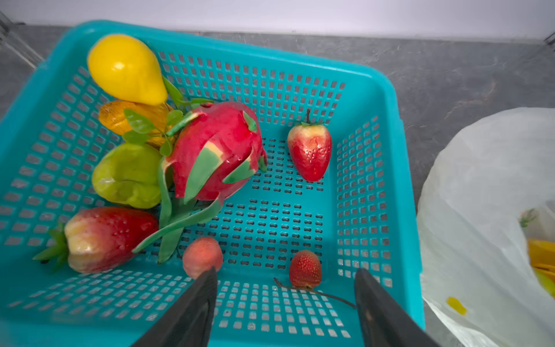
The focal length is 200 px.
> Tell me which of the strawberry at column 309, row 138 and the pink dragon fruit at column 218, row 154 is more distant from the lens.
It would be the strawberry.
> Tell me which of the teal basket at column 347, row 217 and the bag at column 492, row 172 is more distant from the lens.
It would be the teal basket.
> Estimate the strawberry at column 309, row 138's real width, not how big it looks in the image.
6.8 centimeters
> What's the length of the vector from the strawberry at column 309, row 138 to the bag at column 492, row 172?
I'd say 16.7 centimeters.
